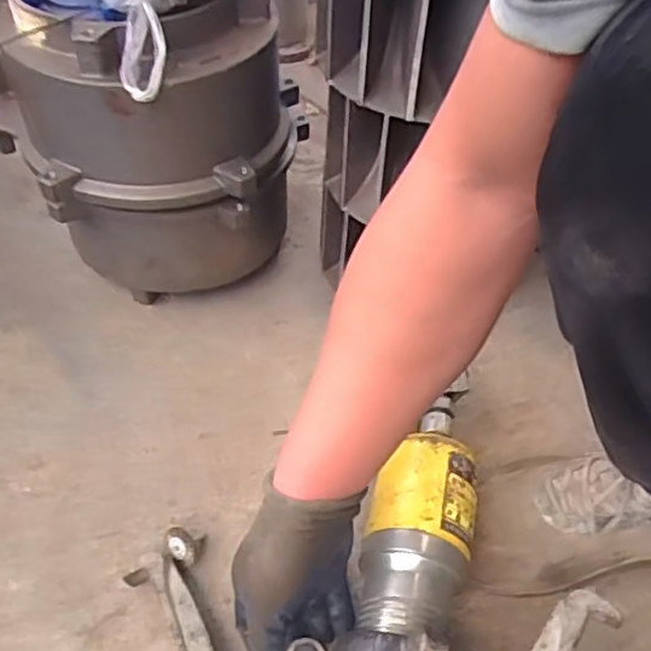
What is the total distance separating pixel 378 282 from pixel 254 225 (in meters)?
0.330

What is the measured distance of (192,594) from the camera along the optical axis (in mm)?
567

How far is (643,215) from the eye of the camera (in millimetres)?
234

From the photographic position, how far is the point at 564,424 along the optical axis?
71.7 centimetres

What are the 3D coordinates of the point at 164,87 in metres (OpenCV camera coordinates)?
(-0.139, -0.203, 0.608)

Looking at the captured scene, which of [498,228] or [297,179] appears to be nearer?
[498,228]

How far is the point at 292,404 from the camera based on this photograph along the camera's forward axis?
0.722m

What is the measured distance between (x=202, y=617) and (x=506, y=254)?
377mm

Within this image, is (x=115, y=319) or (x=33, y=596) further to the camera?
(x=115, y=319)

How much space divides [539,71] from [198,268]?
1.737ft

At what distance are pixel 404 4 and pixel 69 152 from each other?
33.1 centimetres

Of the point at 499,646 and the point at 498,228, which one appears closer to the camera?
the point at 498,228

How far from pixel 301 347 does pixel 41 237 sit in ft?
1.267

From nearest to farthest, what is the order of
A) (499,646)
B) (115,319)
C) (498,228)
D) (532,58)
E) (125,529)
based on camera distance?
(532,58), (498,228), (499,646), (125,529), (115,319)

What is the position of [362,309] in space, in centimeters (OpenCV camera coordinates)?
(2.4, -0.9, 43.3)

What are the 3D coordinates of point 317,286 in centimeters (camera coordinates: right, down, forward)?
(-1.1, -4.6, 85.7)

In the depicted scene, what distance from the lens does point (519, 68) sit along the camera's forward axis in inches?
11.77

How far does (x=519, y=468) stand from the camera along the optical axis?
62.2cm

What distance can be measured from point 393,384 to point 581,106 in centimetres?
21.6

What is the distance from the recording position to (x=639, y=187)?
0.758ft

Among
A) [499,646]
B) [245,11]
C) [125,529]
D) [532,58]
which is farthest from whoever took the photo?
[245,11]

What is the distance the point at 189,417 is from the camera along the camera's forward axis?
2.311 feet

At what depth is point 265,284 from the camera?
847 mm
